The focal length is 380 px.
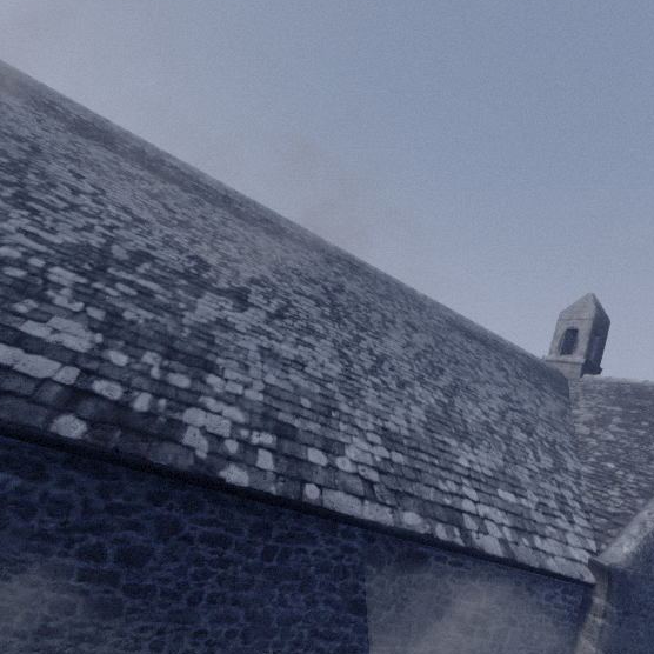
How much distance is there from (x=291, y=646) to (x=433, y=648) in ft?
8.49

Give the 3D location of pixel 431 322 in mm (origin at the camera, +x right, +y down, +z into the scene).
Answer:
(3521, -142, 12836)

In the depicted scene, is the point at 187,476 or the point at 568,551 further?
the point at 568,551

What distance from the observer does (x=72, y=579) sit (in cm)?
431

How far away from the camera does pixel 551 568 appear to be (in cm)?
717

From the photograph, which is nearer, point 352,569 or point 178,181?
point 352,569

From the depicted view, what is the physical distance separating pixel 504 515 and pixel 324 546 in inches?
160

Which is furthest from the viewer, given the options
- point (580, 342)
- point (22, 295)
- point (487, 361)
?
point (580, 342)

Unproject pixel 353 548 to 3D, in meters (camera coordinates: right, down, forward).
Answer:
(0.40, 3.35, 5.75)

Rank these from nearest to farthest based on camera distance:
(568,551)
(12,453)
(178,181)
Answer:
(12,453) → (568,551) → (178,181)

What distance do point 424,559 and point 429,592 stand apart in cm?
57

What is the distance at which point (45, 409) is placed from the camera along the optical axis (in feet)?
13.8

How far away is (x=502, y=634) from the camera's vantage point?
693cm

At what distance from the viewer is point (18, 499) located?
4113 millimetres

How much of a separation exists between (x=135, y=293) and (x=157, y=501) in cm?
334

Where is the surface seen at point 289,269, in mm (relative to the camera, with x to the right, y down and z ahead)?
(-1000, -1530, 10045)

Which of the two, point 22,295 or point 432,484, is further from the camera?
point 432,484

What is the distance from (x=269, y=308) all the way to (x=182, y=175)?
5.48 m

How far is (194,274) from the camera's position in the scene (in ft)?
24.8

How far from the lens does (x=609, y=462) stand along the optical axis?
35.8 ft

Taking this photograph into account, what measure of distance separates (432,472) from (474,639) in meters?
2.77

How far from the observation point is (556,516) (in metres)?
8.56

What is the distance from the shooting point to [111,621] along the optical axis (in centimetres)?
446
